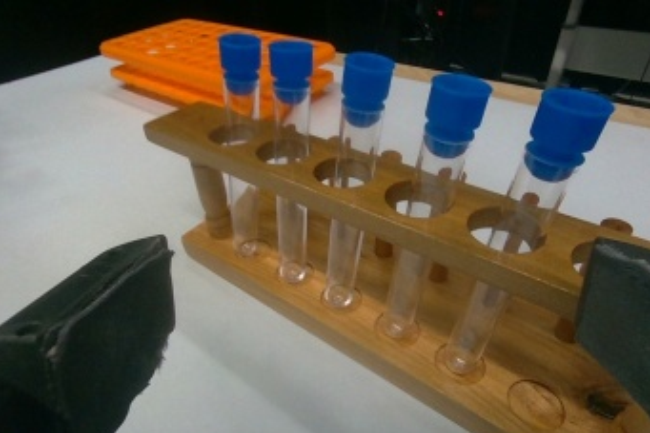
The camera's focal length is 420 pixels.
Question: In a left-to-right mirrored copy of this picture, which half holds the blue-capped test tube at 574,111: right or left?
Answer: Left

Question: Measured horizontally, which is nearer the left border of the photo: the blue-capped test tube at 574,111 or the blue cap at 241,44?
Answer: The blue cap

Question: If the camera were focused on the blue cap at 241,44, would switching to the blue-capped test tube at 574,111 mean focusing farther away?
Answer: No

